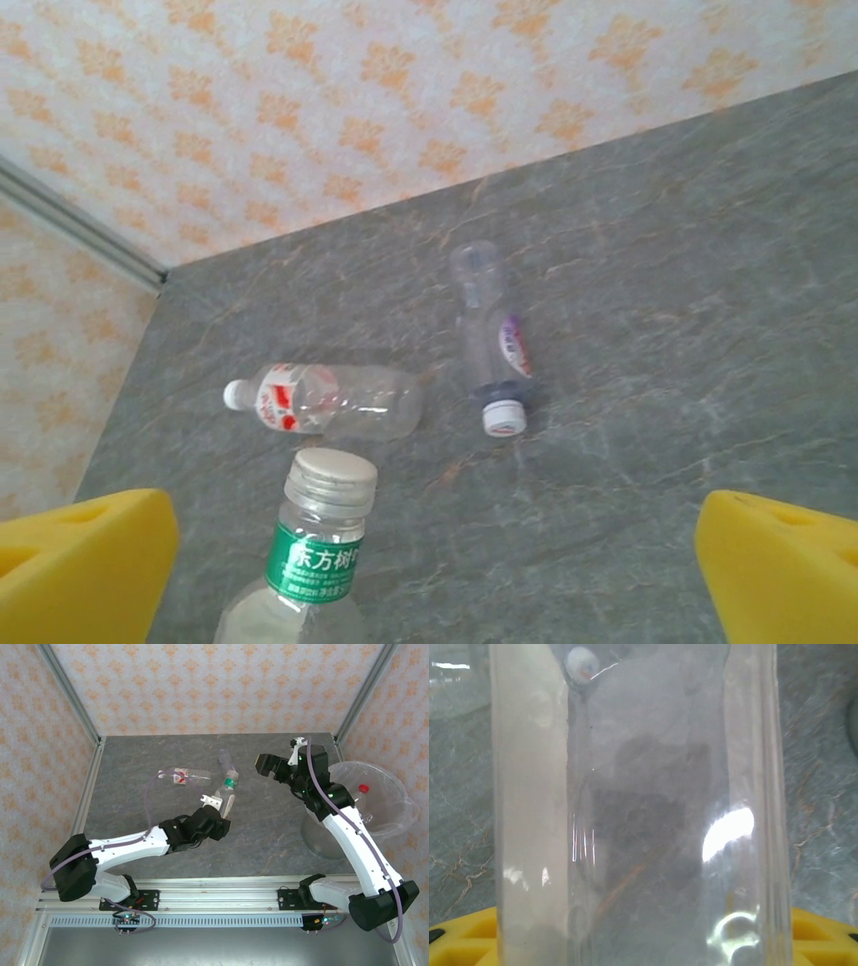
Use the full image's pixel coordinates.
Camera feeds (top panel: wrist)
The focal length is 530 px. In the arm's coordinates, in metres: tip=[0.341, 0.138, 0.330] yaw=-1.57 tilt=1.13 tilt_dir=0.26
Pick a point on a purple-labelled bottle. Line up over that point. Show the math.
Purple-labelled bottle: pixel (491, 336)
Spot straight below the gripper: (677, 630)
Offset right in the image ≈ -0.085 m
Offset up in the image ≈ 0.209 m
Image right, in the arm's axes = (cos(yaw), sin(yaw)) = (cos(-1.57), sin(-1.57)) = (0.001, -1.000)
Image up, in the arm's axes = (-sin(yaw), cos(yaw)) = (1.000, 0.001)
Move = offset right × image right + offset up × image up = -0.085 × (0.001, -1.000) + 0.209 × (1.000, 0.001) = (0.209, 0.085) m
New position = tip + move = (0.341, 0.138) + (0.209, 0.085) = (0.550, 0.223) m
Length of the move = √(0.209² + 0.085²) = 0.226 m
Lined up before the move (within 0.02 m)? 0.226 ≥ 0.02, so no
